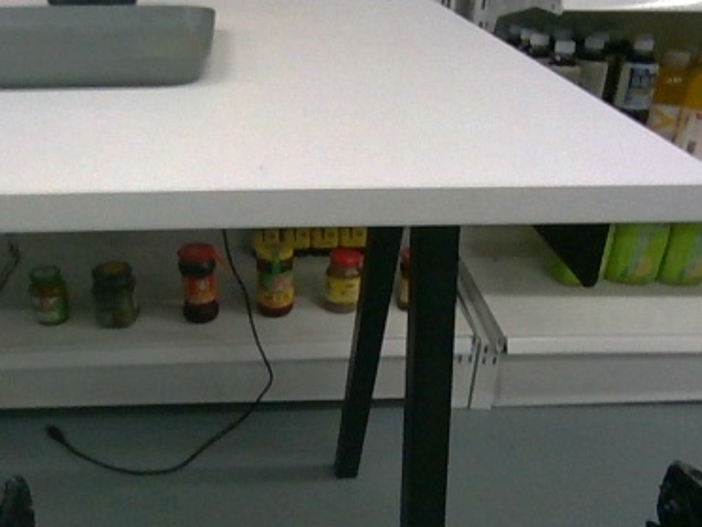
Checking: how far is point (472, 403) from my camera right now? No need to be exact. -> 5 feet.
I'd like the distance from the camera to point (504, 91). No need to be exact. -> 2 feet.
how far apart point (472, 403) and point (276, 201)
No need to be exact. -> 4 feet.
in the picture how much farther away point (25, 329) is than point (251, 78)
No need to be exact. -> 2 feet.
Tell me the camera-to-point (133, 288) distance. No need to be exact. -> 4 feet.
